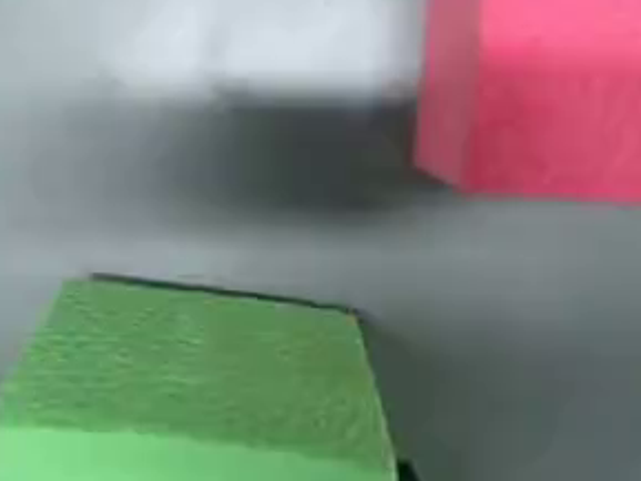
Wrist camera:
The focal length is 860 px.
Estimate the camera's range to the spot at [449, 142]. 14.4 centimeters
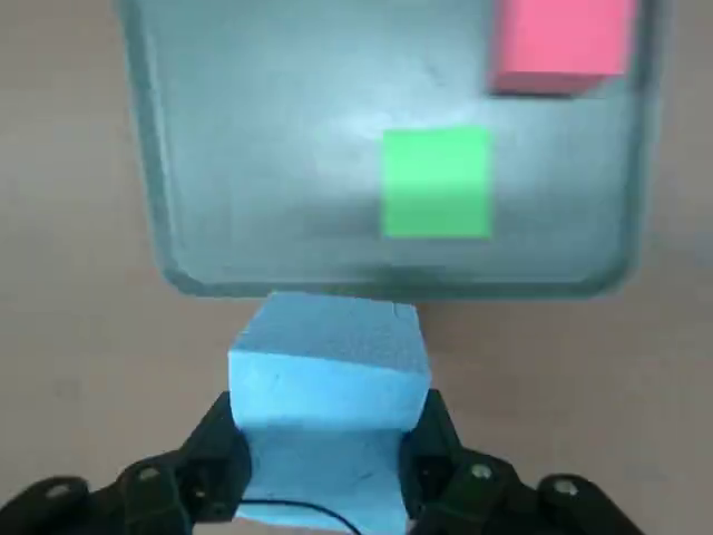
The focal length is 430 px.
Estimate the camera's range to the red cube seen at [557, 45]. 22.3 centimeters
